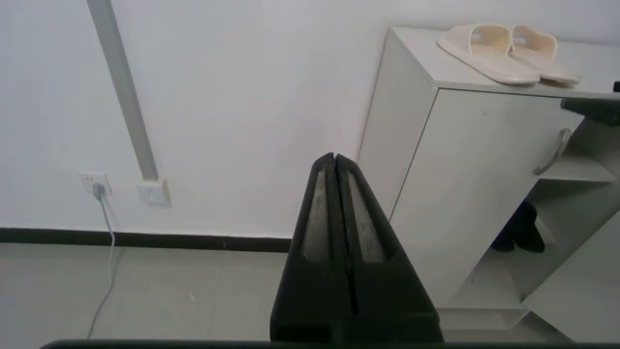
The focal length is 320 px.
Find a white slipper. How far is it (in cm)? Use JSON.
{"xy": [479, 43], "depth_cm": 53.6}
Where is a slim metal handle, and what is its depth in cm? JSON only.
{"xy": [565, 134], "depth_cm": 50.8}
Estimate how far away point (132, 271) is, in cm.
99.0
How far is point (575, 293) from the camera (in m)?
0.760
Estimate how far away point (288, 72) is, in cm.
72.6
